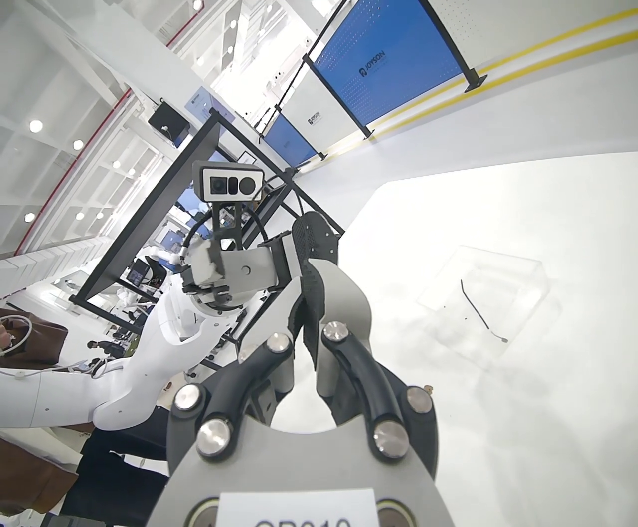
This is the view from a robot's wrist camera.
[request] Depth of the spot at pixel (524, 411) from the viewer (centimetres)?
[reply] 19.2 centimetres
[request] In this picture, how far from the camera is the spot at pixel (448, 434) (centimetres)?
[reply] 22.6 centimetres
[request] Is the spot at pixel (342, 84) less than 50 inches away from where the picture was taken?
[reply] no
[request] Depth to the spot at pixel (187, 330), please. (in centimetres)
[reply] 33.9 centimetres
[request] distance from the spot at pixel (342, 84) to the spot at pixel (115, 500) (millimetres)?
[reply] 2725 millimetres
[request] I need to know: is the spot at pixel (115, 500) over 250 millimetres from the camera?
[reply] yes
